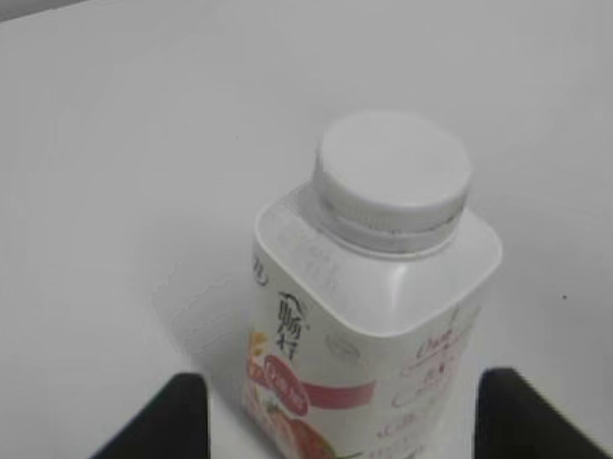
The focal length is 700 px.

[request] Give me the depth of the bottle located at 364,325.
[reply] The depth is 186 mm.
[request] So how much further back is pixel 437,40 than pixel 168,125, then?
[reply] 72 mm farther.
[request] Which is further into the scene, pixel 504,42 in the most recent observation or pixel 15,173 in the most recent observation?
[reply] Pixel 504,42 in the most recent observation is the more distant one.
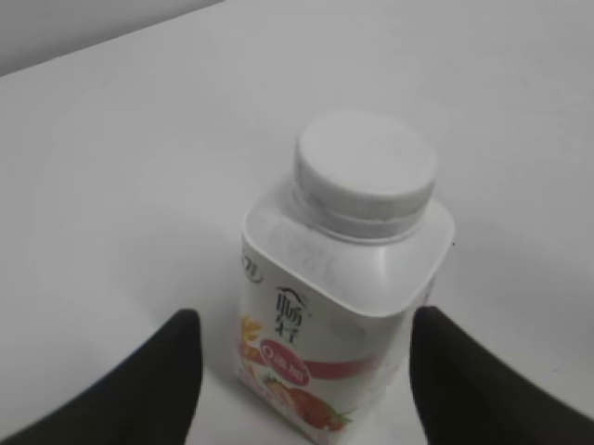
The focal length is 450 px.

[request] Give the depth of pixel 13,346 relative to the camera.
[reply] Looks like 227 mm.
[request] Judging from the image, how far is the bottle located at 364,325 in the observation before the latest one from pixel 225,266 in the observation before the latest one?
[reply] My estimate is 166 mm.
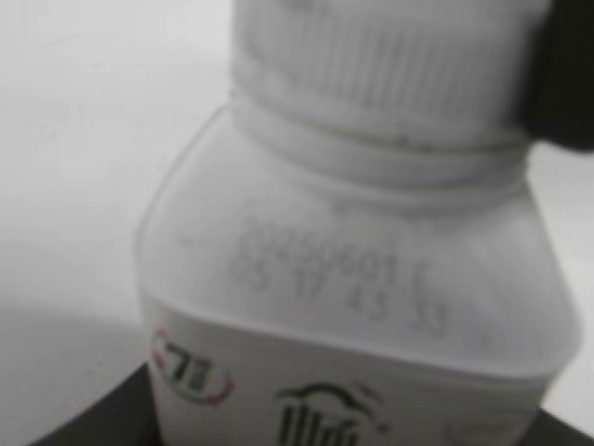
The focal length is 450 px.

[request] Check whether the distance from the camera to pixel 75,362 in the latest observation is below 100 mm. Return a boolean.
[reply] false
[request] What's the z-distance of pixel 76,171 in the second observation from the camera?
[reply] It's 309 mm away.
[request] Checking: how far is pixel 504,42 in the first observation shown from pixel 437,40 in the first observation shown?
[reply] Somewhere around 48 mm.
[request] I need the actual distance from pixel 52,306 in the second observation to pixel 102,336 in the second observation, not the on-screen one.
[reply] About 34 mm, straight-line.
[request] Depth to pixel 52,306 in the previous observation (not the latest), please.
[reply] Roughly 244 mm from the viewpoint.
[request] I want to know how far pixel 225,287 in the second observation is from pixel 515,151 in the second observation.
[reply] Best guess: 258 mm.
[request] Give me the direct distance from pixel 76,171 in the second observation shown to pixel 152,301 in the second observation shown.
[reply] They're about 117 mm apart.
